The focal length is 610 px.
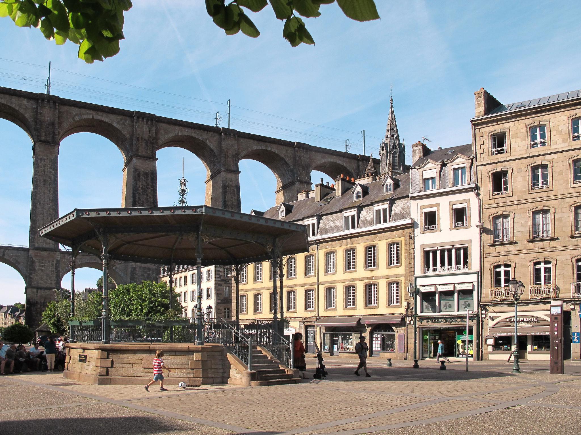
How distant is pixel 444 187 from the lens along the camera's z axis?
34.2m

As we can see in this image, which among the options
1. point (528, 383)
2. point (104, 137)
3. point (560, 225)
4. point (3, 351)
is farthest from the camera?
point (104, 137)

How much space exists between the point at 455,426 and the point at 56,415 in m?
6.39

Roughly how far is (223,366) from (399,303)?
21.6 meters

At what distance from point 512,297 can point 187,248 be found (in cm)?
1756

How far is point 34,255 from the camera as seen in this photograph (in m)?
48.6

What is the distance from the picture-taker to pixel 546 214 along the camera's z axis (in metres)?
31.0

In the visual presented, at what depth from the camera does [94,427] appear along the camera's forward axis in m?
8.84

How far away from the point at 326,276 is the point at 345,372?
765 inches

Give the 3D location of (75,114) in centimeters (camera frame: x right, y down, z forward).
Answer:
(-1820, -870, 5156)

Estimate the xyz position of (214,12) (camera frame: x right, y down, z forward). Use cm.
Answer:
(-50, -134, 398)

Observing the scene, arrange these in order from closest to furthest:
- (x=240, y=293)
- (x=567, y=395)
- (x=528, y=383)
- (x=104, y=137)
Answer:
1. (x=567, y=395)
2. (x=528, y=383)
3. (x=240, y=293)
4. (x=104, y=137)

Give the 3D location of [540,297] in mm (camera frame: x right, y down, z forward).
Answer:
(12262, 3911, 29859)

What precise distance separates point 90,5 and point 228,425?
6679 millimetres

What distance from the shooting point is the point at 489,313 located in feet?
104

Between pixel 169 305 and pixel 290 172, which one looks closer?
pixel 169 305

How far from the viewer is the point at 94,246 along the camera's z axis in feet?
68.1

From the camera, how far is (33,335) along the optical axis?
44938 mm

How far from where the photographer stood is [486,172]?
1293 inches

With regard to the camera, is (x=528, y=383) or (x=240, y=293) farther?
(x=240, y=293)

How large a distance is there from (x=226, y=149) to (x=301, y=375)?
4350cm

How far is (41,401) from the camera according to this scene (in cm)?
1203
